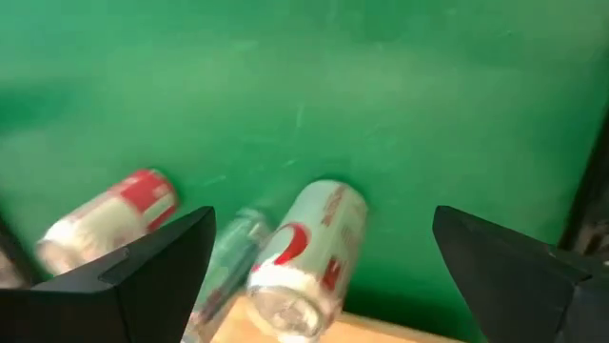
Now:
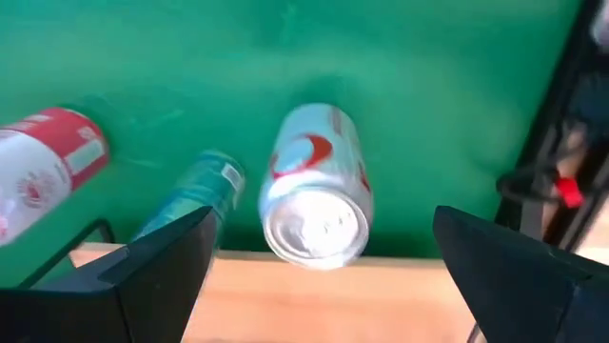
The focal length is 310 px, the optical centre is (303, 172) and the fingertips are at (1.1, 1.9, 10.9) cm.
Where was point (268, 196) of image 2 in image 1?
[251, 281]
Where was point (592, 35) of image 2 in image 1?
out of view
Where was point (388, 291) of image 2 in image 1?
out of view
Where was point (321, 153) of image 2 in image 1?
[293, 251]
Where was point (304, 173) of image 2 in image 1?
[273, 270]
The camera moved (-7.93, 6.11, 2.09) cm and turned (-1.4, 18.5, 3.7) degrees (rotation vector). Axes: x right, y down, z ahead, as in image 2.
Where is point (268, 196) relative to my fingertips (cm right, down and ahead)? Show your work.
Match in image 1: (251, 281)
Lens distortion: small
Without the rotation = (251, 281) rotated by (1.4, -18.5, -3.7) degrees = (147, 291)
Shift in x = 147 − 268 = -121 px
Pixels from centre = 147 − 303 = -156 px
Depth = (focal length × move right − pixels from centre × move ahead) / shift = (310 × (-7.93) − (-156) × 2.09) / (-121) = (-2458.3 − (-326.04)) / (-121) = -2132.26 / (-121) = 17.6 cm
Right of the camera = (x − centre x) × depth / focal length = (268 − 303) × 17.6 / 310 = -2.0 cm
Down from the camera = (y − centre y) × depth / focal length = (196 − 172) × 17.6 / 310 = 1.4 cm
From the fingertips = (right, down, depth) − fingertips = (-2.0, 1.4, 17.6) − (1.1, 1.9, 10.9) = (-3.1, -0.5, 6.7) cm
Between the fingers? no
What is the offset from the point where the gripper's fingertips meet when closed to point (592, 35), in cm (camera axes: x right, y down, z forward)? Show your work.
Match in image 1: out of view, so can't triangulate
Depth by eye ≈ 21.7 cm
Right of the camera ≈ 20.4 cm
Down from the camera ≈ -9.7 cm
From the fingertips = (right, down, depth) − fingertips = (20.4, -9.7, 21.7) − (1.1, 1.9, 10.9) = (19.3, -11.6, 10.8) cm
Between the fingers? no
